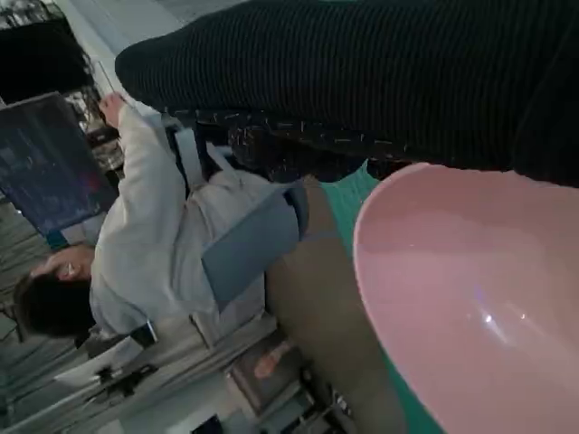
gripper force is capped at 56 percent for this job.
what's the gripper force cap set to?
the gripper force is capped at 56 percent.

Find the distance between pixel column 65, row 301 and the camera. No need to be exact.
90 centimetres

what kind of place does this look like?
it looks like a cluttered indoor workspace, with screens and equipment around.

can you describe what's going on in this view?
the view is tipped sideways, with a shiny pink bowl close to the camera and a dark ribbed gripper part along the top. behind them, someone with dark hair and a light top is sitting on a chair in a cluttered room with screens.

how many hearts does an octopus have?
an octopus has three hearts.

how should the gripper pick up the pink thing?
pinch it gently by the rim

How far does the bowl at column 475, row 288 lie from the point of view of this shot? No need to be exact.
23 centimetres

